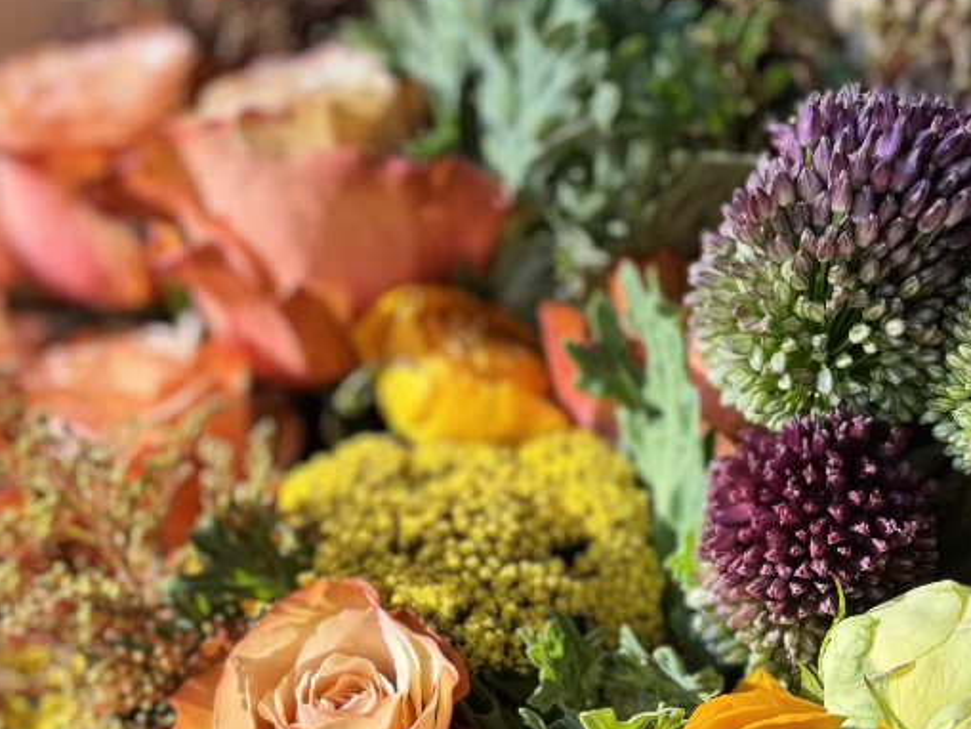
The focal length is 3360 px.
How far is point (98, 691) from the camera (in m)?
0.58
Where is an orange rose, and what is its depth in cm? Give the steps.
Location: (309, 210)
Opposite edges: (140, 197), (506, 210)
Size in the image = sqrt((506 - 140)^2 + (210 - 197)^2) = 366 px
Physical size ≈ 7.1 cm
Distance from the camera = focal length * physical size / size in the image = 3360 * 7.1 / 366 = 65.2 cm
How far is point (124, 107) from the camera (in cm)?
69.0
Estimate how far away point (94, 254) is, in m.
0.70
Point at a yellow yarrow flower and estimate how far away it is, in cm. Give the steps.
Location: (487, 533)
Opposite edges: (281, 500), (661, 569)
Size in the image = sqrt((661 - 281)^2 + (569 - 500)^2) = 386 px
Physical size ≈ 6.7 cm
Distance from the camera = focal length * physical size / size in the image = 3360 * 6.7 / 386 = 58.3 cm
